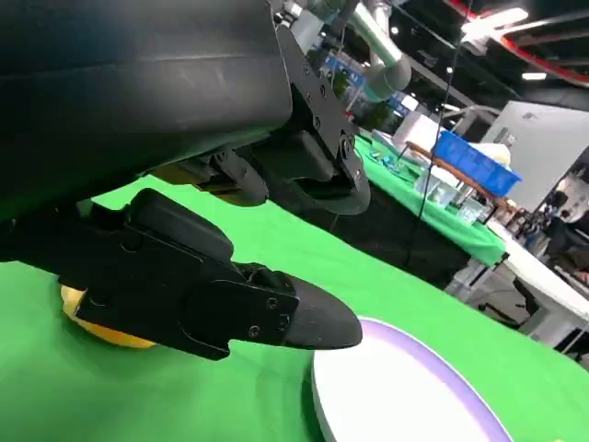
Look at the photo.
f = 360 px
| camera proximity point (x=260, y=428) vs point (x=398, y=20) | point (x=260, y=428) |
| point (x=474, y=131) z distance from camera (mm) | 5489 |
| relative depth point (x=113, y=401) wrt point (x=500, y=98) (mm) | -5232 |
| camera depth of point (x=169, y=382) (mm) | 215 |
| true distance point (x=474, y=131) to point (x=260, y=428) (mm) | 6109 |
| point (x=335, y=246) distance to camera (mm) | 561 |
